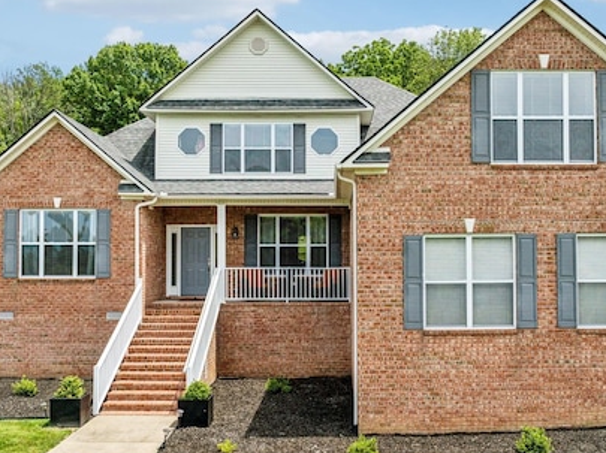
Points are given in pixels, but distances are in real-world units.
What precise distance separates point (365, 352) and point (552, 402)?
365cm

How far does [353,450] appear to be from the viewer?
32.8ft

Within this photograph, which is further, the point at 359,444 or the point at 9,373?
the point at 9,373

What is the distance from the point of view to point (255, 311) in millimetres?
16263

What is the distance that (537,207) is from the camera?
11.2 metres

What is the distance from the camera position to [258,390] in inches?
579

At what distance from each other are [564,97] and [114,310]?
11.9m

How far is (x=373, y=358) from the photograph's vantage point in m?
11.2

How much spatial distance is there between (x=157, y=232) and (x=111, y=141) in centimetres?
457

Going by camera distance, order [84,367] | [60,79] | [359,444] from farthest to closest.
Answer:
[60,79] > [84,367] > [359,444]

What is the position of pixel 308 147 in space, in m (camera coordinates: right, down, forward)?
(0.20, -2.43, 18.68)

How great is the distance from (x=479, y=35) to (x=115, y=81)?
33456 mm

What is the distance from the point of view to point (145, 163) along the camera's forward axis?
19525 millimetres

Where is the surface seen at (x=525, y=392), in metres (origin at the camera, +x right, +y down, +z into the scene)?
(4.18, 3.12, 11.14)

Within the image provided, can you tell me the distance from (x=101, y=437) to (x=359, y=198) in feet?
21.9

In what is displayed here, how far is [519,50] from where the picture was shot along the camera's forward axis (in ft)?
37.5

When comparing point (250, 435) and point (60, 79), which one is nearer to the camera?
point (250, 435)

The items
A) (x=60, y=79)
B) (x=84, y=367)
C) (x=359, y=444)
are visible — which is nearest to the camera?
(x=359, y=444)

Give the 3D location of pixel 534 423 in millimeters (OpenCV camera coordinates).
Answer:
(4361, 3712, 11142)

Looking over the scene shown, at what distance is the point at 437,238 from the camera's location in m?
11.4

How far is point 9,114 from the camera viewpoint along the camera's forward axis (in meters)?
51.1

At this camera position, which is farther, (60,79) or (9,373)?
(60,79)

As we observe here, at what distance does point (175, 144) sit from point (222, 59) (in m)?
3.00
